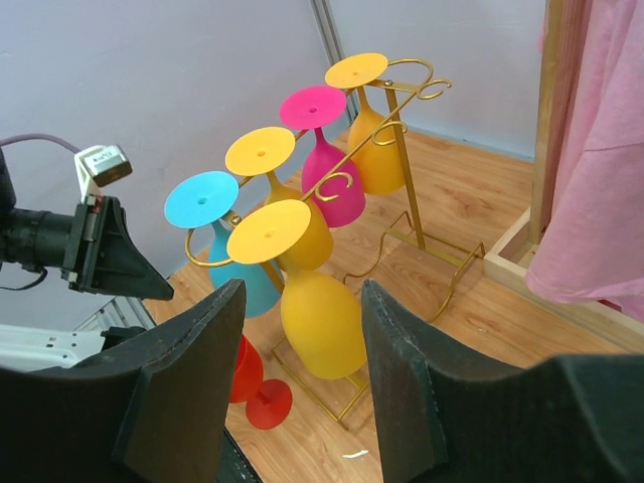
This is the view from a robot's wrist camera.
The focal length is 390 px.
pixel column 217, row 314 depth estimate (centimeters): 10.8
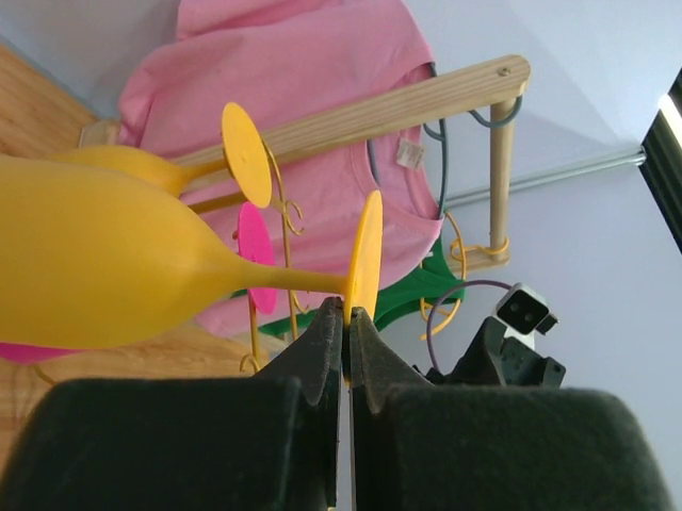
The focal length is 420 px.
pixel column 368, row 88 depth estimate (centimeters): 48.4
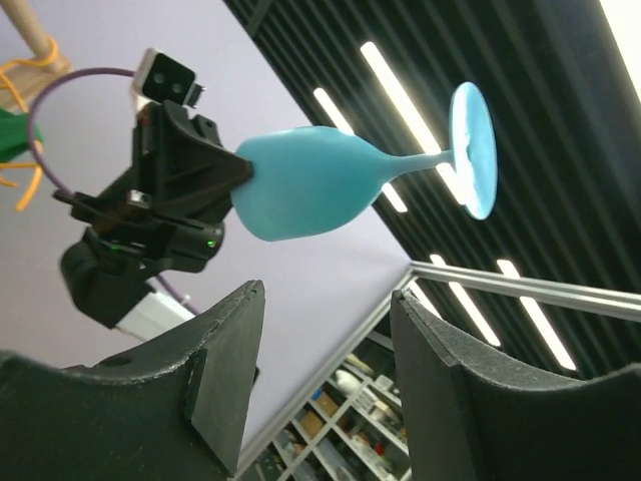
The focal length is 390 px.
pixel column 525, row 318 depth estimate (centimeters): 328.8
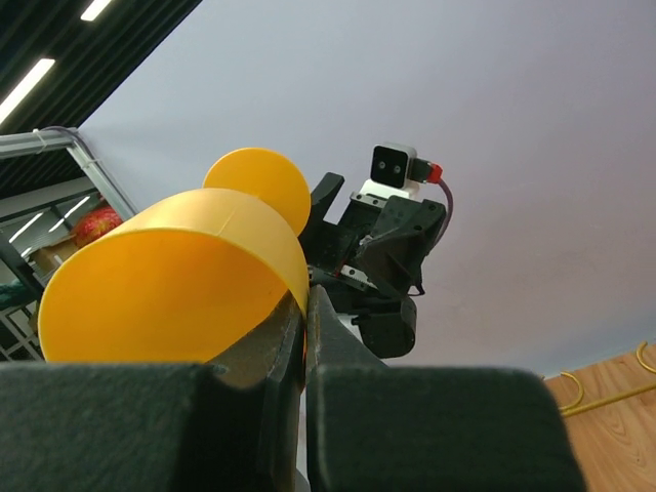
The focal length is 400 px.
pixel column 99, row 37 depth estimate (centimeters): 264.2
